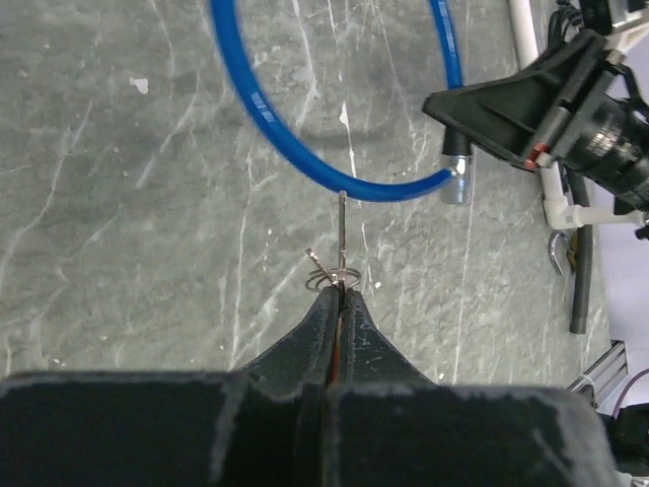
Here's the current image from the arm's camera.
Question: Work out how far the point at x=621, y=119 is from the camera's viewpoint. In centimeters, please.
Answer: 30.2 cm

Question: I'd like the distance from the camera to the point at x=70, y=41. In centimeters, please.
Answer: 28.1 cm

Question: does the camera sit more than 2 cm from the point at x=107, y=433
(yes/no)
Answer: yes

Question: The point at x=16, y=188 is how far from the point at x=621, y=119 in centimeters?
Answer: 39.8 cm

